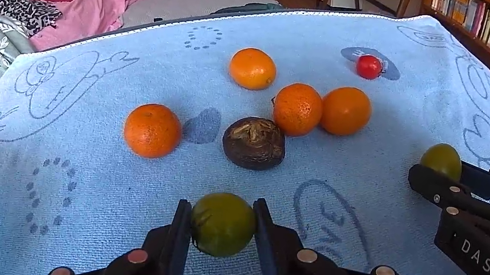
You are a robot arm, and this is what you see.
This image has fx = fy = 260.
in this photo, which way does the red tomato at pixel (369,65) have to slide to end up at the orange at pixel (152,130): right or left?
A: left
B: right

A

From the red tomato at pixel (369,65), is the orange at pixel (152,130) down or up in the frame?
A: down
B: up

A

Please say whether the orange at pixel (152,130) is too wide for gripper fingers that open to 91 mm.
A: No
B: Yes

A

